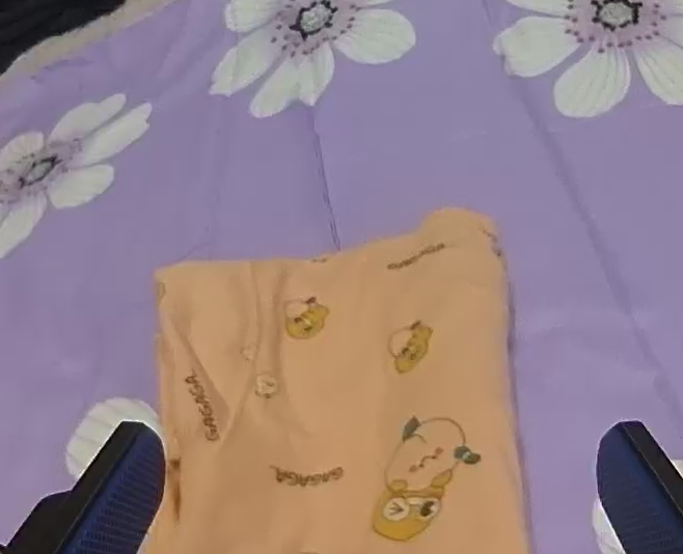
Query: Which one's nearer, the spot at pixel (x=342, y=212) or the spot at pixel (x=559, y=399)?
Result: For the spot at pixel (x=342, y=212) versus the spot at pixel (x=559, y=399), closer to the camera is the spot at pixel (x=559, y=399).
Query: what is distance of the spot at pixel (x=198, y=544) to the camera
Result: Measured from the camera, the spot at pixel (x=198, y=544) is 239 mm away.
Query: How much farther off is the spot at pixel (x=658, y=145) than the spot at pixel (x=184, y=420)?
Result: The difference in camera distance, the spot at pixel (x=658, y=145) minus the spot at pixel (x=184, y=420), is 125 mm.
